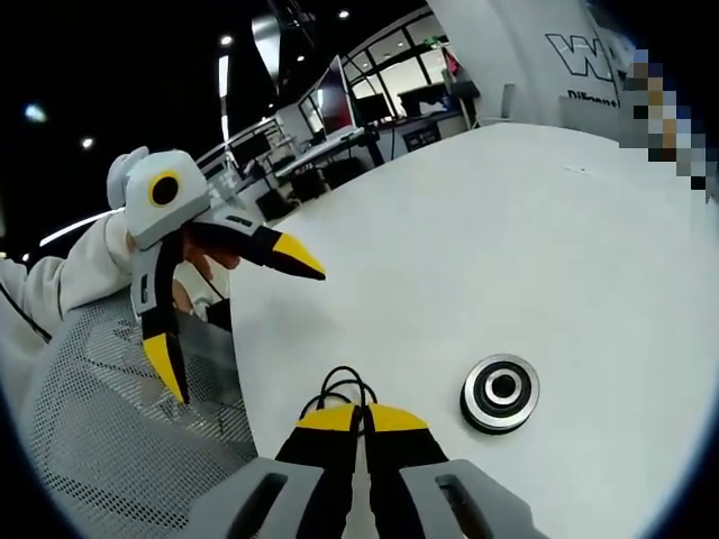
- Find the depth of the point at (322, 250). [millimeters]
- 313 mm
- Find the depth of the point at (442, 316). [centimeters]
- 16.6 cm
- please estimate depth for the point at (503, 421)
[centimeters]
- 8.5 cm
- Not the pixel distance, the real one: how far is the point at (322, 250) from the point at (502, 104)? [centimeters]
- 205.6 cm
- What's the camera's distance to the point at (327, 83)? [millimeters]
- 530 mm
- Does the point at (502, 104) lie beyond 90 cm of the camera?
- yes
